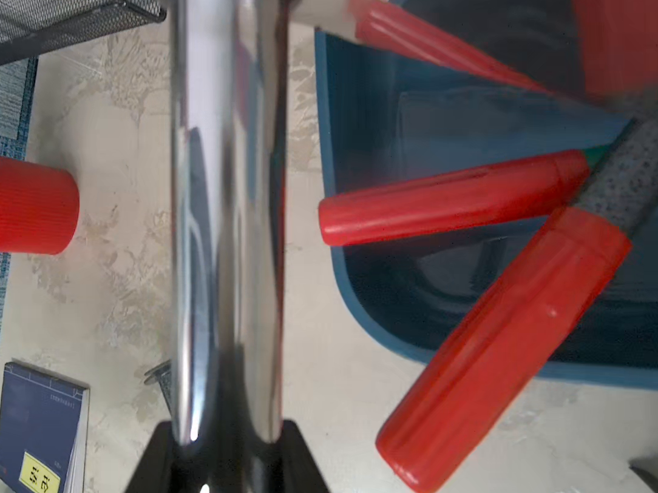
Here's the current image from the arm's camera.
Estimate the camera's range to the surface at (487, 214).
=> 205 millimetres
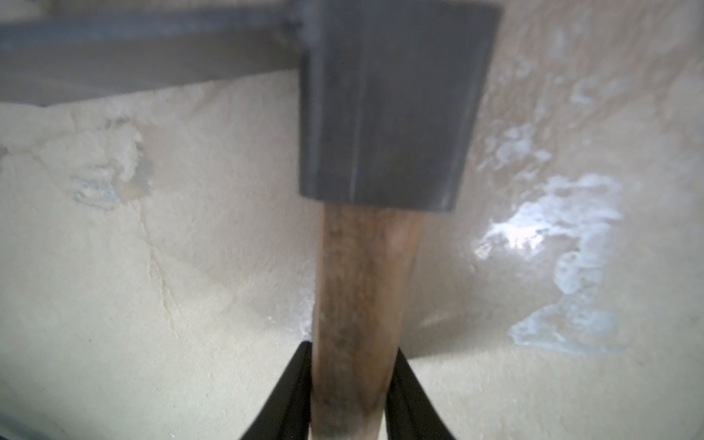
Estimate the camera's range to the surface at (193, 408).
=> 136 millimetres
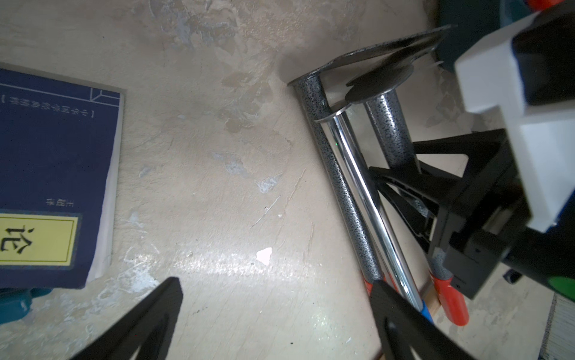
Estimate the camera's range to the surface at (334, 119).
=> 167 millimetres
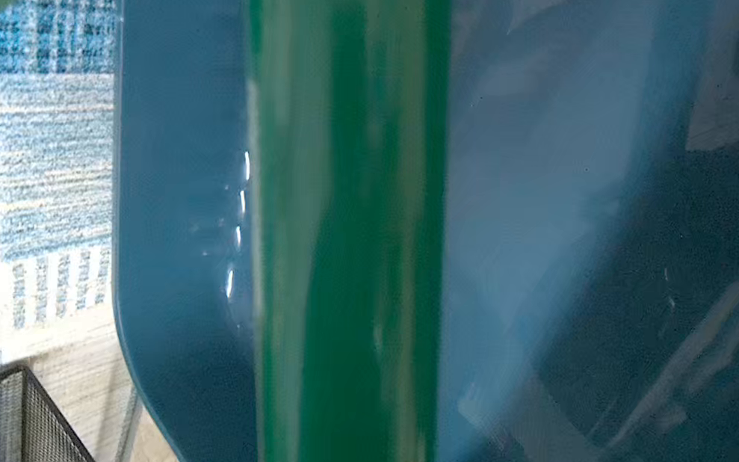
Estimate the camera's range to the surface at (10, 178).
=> 281 millimetres
